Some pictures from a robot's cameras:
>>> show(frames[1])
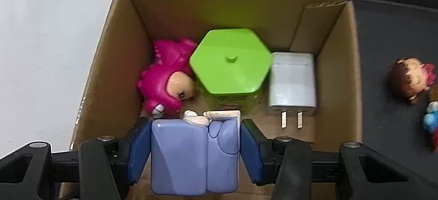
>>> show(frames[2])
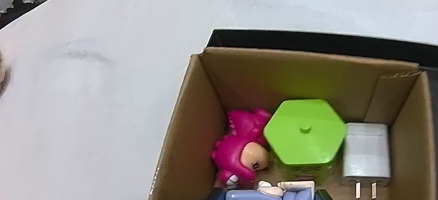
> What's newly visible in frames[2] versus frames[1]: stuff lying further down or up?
up
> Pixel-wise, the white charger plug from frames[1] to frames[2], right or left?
right
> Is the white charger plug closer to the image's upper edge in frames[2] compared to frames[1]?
no
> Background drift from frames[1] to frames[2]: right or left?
right
